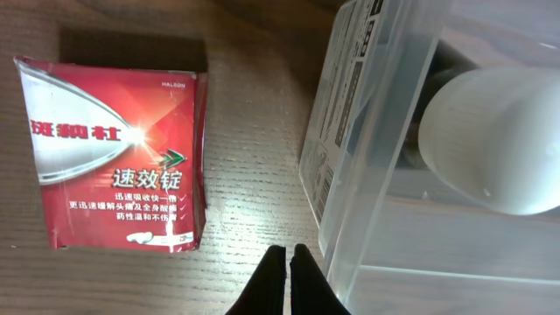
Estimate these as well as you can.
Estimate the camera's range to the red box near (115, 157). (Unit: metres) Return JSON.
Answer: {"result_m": 0.12}
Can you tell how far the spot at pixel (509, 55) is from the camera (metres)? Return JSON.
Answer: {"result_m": 0.17}
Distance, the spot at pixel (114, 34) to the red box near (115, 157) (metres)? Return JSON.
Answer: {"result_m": 0.06}
